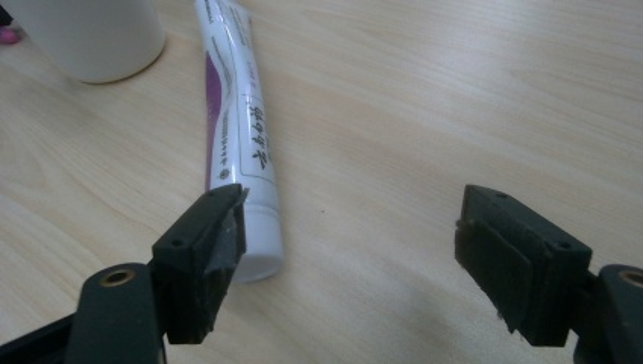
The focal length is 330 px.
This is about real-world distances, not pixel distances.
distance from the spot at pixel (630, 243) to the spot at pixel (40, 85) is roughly 33.0 cm
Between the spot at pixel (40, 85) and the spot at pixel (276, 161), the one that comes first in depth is the spot at pixel (276, 161).
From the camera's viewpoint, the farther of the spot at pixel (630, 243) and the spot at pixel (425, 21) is the spot at pixel (425, 21).
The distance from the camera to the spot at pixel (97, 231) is 15.1 cm.
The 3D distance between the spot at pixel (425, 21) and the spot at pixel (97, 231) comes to 22.9 cm.
